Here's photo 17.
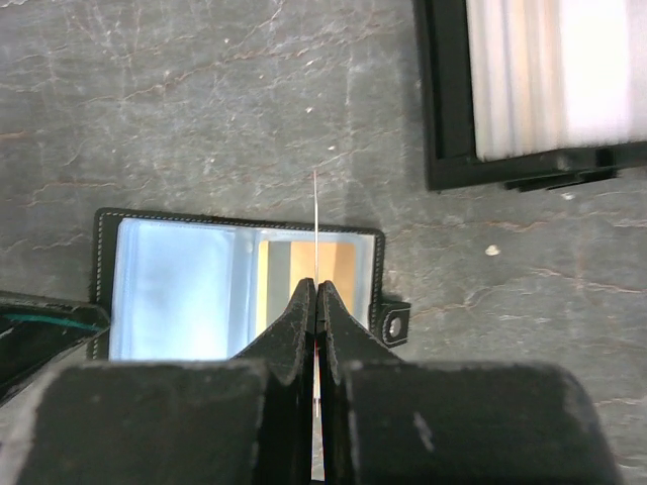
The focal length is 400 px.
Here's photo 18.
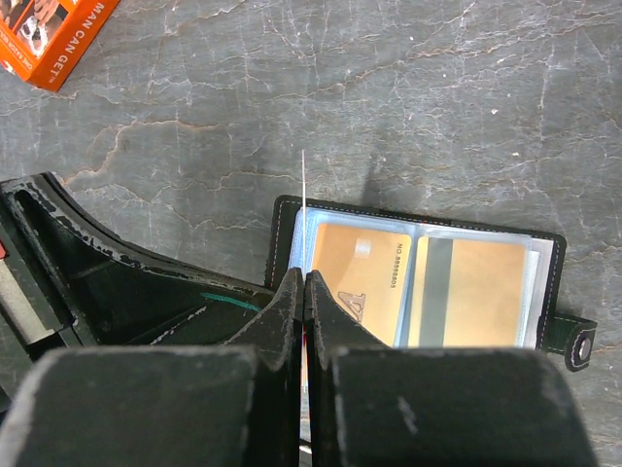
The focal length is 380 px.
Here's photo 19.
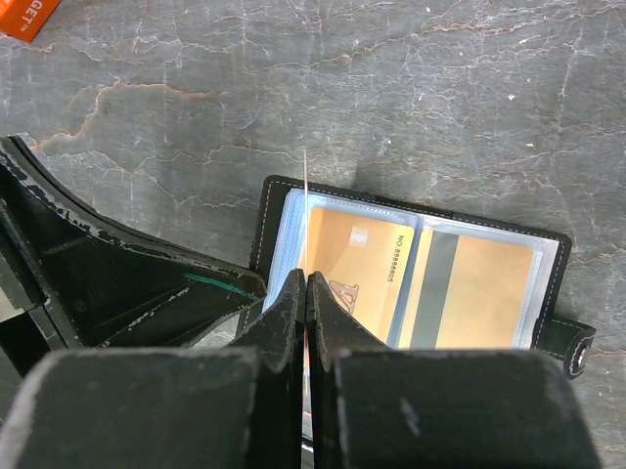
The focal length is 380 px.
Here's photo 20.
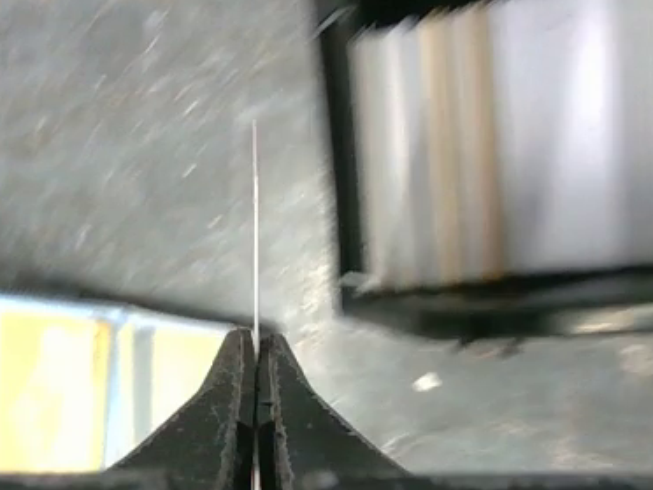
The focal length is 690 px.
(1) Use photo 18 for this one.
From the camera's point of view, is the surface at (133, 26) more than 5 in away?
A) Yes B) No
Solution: A
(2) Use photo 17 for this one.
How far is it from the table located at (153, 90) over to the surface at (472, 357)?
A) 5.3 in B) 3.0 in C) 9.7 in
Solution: C
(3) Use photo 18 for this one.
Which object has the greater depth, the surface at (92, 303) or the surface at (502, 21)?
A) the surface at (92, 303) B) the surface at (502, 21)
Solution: B
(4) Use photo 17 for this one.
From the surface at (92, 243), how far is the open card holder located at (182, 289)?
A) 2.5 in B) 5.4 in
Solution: A
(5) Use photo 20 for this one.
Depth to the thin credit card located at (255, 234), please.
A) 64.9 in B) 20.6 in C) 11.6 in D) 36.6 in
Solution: C
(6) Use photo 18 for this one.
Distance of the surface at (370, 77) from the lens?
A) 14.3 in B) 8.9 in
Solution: B
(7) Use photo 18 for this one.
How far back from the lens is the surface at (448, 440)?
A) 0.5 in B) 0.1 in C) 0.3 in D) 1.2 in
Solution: D
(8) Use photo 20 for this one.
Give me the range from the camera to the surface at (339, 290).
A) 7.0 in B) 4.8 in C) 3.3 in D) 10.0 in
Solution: D
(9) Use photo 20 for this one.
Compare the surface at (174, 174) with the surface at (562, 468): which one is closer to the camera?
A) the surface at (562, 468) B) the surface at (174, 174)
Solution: A
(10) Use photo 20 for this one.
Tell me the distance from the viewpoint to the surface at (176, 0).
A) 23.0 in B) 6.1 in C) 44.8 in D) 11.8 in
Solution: D
